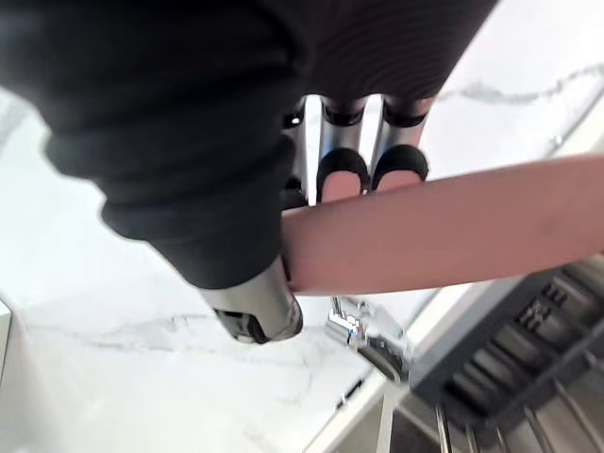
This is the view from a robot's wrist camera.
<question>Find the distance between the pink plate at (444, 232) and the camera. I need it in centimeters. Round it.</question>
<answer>approximately 10 cm</answer>
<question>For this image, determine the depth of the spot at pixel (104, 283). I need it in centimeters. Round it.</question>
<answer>approximately 52 cm</answer>
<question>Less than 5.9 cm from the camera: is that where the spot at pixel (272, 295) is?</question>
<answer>no</answer>
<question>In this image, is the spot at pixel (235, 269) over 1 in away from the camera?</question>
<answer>yes</answer>
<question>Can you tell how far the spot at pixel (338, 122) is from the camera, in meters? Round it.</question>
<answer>approximately 0.11 m</answer>
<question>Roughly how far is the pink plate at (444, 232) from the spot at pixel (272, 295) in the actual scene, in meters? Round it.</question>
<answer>approximately 0.07 m</answer>
